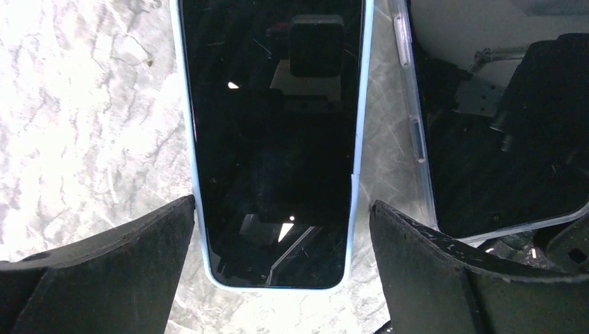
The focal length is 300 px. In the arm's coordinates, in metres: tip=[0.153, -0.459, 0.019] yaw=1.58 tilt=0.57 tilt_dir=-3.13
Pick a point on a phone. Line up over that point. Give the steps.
Phone: pixel (273, 55)
Spot straight below the gripper: (281, 204)
Error right in the image ≈ -0.002 m
Error up in the image ≈ 0.069 m
Image right, in the arm's axes = (cos(yaw), sin(yaw)) = (cos(1.58), sin(1.58)) = (-0.009, 1.000)
Image up, in the arm's axes = (-sin(yaw), cos(yaw)) = (-1.000, -0.009)
Move = error right × image right + error up × image up = -0.002 × (-0.009, 1.000) + 0.069 × (-1.000, -0.009) = (-0.069, -0.003) m
Goal = tip + move = (0.153, -0.459) + (-0.069, -0.003) = (0.084, -0.462) m
Length of the move = √((-0.069)² + (-0.003)²) = 0.069 m
Already lined up (within 0.02 m)? 0.069 ≥ 0.02, so no
